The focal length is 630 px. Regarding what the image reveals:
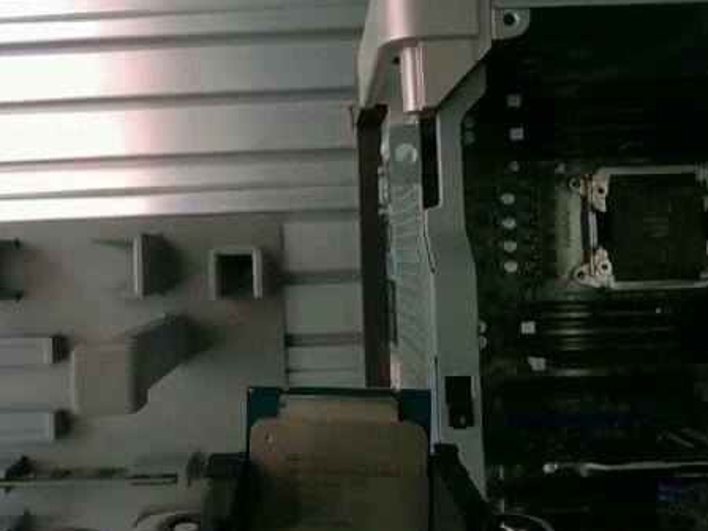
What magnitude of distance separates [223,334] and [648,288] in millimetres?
264

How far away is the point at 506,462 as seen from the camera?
0.346 metres

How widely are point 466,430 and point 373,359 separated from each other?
0.153 m

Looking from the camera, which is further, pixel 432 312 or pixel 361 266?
pixel 361 266

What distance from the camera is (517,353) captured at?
39.2 centimetres

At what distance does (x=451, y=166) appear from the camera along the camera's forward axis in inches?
10.02

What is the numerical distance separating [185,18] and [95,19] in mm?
61

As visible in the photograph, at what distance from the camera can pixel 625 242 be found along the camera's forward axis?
1.301 ft

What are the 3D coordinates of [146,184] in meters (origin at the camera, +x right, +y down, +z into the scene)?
(-0.136, -0.053, 0.399)

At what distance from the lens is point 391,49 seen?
251 millimetres

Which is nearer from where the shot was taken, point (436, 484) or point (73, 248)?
point (436, 484)

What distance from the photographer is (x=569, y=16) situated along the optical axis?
25.8 cm

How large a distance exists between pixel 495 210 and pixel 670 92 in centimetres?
13.1

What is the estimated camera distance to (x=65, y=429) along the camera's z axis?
390 millimetres

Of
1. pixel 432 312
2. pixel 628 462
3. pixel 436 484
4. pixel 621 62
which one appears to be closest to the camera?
pixel 436 484

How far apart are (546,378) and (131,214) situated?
0.918 feet

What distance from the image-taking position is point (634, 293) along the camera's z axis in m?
0.399

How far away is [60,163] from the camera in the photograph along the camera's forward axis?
1.296 feet

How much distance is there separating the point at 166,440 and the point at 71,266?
127 mm

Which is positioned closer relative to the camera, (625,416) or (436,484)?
(436,484)

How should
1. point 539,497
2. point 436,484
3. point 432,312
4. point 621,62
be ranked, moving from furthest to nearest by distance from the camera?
1. point 539,497
2. point 621,62
3. point 432,312
4. point 436,484

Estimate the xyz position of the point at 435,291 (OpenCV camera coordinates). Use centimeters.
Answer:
(3.0, 0.9, 23.9)

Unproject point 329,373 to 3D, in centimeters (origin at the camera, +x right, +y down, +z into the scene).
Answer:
(-1.6, 6.9, 40.9)
